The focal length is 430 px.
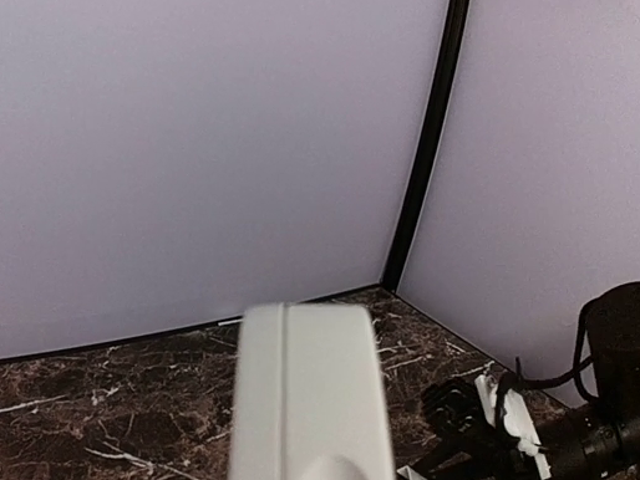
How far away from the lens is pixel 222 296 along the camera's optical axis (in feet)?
2.259

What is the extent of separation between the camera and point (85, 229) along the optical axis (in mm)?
496

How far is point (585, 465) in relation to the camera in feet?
0.671

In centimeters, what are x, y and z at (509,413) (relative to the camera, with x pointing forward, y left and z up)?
(20.0, -10.1, -9.2)

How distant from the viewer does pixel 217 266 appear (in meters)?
0.658

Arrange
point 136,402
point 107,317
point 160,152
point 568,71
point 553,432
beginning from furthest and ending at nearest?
point 568,71 > point 107,317 > point 160,152 > point 136,402 > point 553,432

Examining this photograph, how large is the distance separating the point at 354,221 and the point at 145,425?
53.5cm

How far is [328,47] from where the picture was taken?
624 mm

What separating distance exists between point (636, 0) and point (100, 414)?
98.6cm

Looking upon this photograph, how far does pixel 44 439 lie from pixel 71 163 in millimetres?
326

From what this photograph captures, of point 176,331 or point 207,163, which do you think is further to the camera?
point 176,331

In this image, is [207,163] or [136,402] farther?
[207,163]

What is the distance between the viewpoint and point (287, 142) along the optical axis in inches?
25.61

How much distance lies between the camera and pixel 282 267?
74.9 centimetres

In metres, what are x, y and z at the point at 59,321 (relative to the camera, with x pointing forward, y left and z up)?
(0.514, 0.363, -0.117)

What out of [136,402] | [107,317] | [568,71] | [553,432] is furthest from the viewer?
[568,71]

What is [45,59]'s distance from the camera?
0.382 metres

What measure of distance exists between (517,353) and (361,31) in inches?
25.80

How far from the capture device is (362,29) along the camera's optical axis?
65.1 cm

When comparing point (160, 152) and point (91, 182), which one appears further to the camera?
point (160, 152)

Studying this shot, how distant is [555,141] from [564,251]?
0.195m

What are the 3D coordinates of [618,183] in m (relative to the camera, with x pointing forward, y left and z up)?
(0.581, -0.491, 0.088)

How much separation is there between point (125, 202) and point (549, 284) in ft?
2.317
